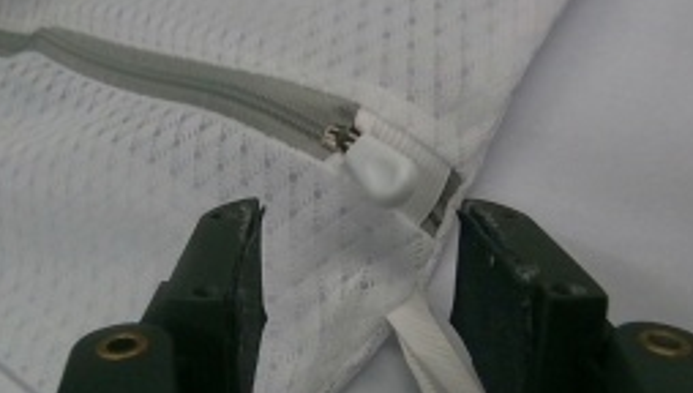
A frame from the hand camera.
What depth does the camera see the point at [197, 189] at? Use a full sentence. Relative to the camera, the point at [197, 189] sits at a depth of 14.4 cm.
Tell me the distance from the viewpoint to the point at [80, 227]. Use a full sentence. Along the camera's viewing axis, the point at [80, 227] is 15.9 cm out.
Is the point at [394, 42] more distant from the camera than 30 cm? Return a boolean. false
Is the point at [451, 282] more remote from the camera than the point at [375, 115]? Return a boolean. false
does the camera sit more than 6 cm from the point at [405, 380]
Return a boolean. true
